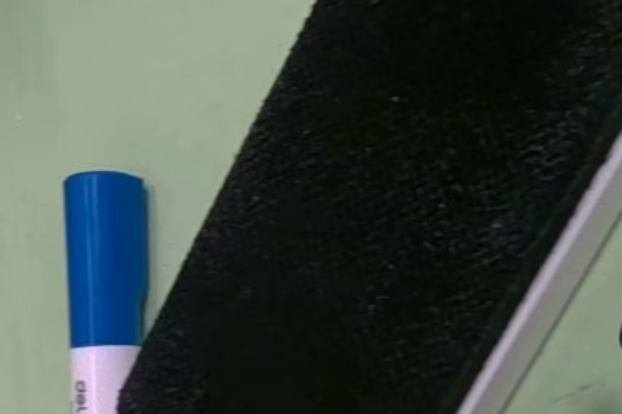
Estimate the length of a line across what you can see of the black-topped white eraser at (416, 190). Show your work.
Physical size ≈ 6.1 cm
Endpoints: (260, 111), (584, 277)
Size in pixels = √((584 − 260)² + (277 − 111)²) = 364 px
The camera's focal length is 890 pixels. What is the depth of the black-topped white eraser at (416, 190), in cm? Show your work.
Distance = focal length × physical size / size in pixels = 890 × 6.1 / 364 = 14.9 cm
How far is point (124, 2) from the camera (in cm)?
20.8
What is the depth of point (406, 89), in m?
0.140
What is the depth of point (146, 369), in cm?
15.9
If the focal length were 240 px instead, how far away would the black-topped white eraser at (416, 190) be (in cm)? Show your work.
Distance = focal length × physical size / size in pixels = 240 × 6.1 / 364 = 4.0 cm
